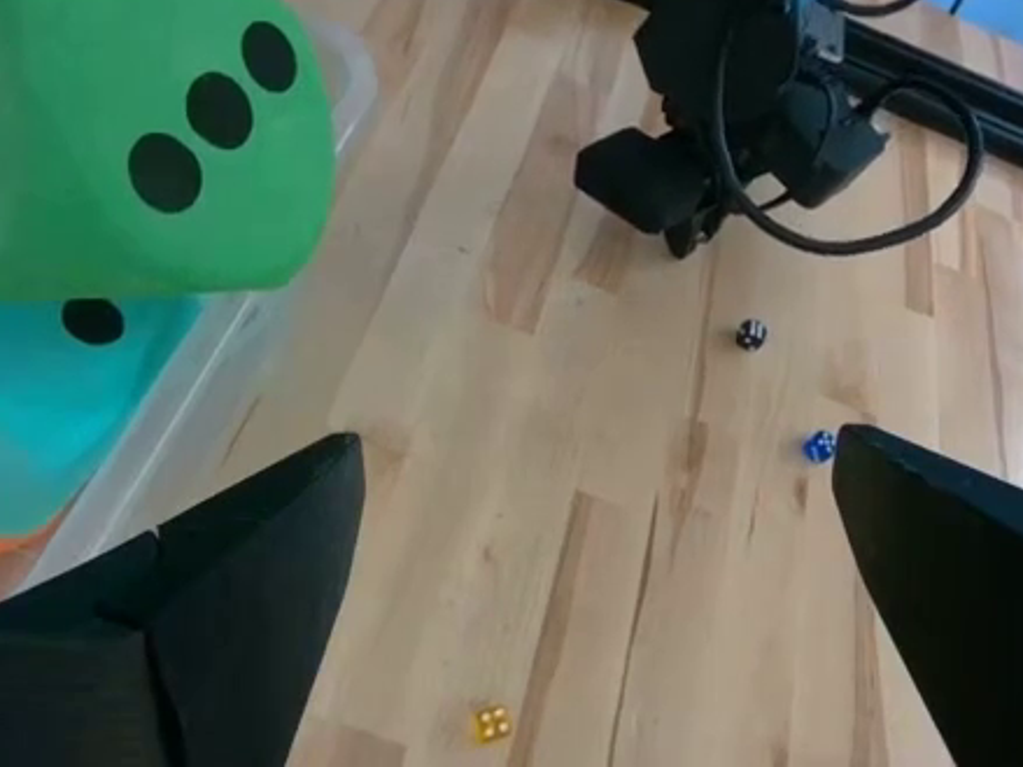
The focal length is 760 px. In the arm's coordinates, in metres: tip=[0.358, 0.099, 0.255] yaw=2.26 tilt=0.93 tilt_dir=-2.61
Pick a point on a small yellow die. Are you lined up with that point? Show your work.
Small yellow die: at (492, 723)
Going straight down, the gripper lands at: (441, 700)
Gap right in the image ≈ 0.024 m
Gap up in the image ≈ -0.009 m
Image right, in the arm's axes = (cos(yaw), sin(yaw)) = (cos(2.26), sin(2.26)) = (-0.636, 0.772)
Image up, in the arm's axes = (-sin(yaw), cos(yaw)) = (-0.772, -0.636)
Move = gap right × image right + gap up × image up = 0.024 × (-0.636, 0.772) + (-0.009) × (-0.772, -0.636) = (-0.008, 0.024) m
New position = tip + move = (0.358, 0.099) + (-0.008, 0.024) = (0.350, 0.123) m
Length of the move = √((-0.008)² + 0.024²) = 0.025 m
Lined up (within 0.02 m)? 0.025 ≥ 0.02, so no
